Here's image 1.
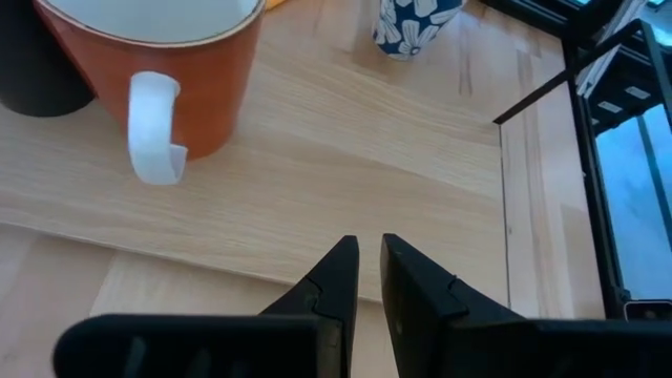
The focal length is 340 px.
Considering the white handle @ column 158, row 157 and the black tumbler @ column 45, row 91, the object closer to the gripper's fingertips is the white handle.
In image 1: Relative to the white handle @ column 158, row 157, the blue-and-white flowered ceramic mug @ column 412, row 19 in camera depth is farther.
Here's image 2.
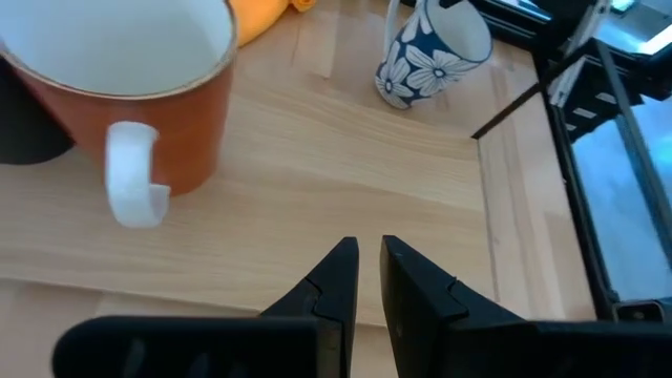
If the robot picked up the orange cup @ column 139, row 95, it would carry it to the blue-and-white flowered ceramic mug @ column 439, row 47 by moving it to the right in the frame.
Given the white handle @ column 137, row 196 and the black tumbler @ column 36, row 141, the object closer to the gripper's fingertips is the white handle.
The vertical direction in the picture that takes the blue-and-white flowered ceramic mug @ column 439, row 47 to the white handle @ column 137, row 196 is down.
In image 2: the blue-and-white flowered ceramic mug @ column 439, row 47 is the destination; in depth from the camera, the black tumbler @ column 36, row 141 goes farther
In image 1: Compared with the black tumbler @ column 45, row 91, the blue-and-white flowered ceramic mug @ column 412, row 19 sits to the right in the photo.
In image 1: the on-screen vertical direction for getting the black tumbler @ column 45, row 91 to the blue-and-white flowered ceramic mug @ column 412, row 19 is up
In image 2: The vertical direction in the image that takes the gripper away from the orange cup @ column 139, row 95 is down.
